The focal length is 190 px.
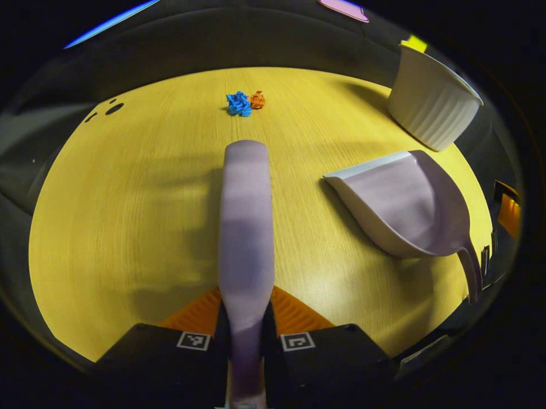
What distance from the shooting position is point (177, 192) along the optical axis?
0.167 metres

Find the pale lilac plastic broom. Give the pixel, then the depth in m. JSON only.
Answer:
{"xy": [245, 221], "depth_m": 0.115}

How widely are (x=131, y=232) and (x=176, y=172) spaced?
3.50 inches

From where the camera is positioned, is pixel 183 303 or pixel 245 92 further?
pixel 245 92

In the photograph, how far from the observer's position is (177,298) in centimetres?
11.8

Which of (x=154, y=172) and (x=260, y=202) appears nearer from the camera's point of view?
(x=260, y=202)

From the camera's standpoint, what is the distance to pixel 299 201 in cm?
17.8

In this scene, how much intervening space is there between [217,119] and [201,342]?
277 millimetres

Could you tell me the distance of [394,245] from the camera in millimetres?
143

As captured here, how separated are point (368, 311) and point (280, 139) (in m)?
0.241

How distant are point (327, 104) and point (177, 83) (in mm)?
338

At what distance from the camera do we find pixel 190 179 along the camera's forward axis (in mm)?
175

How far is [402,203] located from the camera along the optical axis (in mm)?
189

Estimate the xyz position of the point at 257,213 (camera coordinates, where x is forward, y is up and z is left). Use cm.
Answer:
(11.9, -0.7, 1.0)

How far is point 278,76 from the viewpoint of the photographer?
12.98 inches

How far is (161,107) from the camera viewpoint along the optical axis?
241 millimetres

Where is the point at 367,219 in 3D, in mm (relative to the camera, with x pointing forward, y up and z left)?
(158, -16, -92)

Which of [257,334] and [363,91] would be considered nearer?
[257,334]
